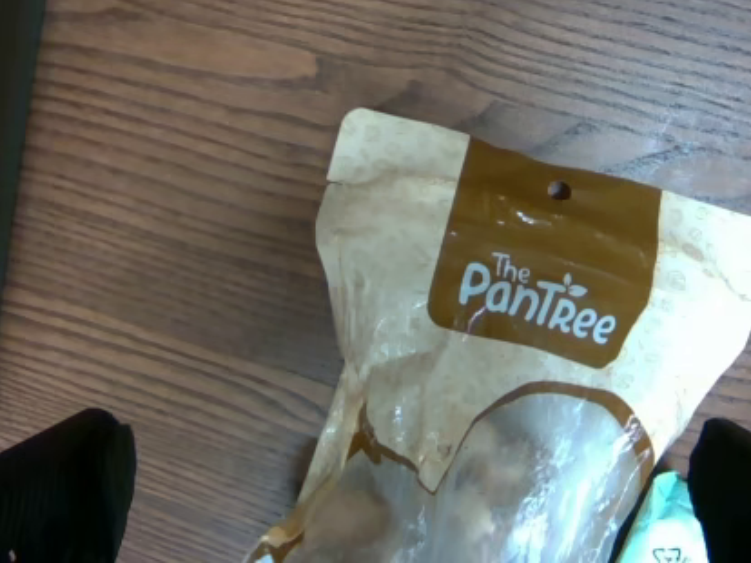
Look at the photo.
L/R offset to the brown paper snack pouch near (550, 287) from the tips? Answer: 46 mm to the right
depth of the brown paper snack pouch near (550, 287) Answer: 184 mm
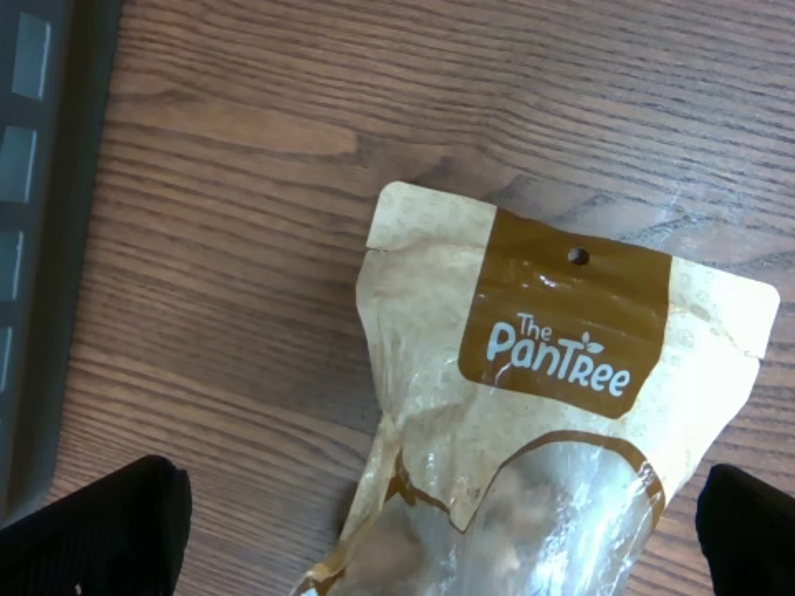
L/R offset to the packet near (570, 345) from the tips? Answer: 46 mm to the right
depth of the packet near (570, 345) Answer: 184 mm
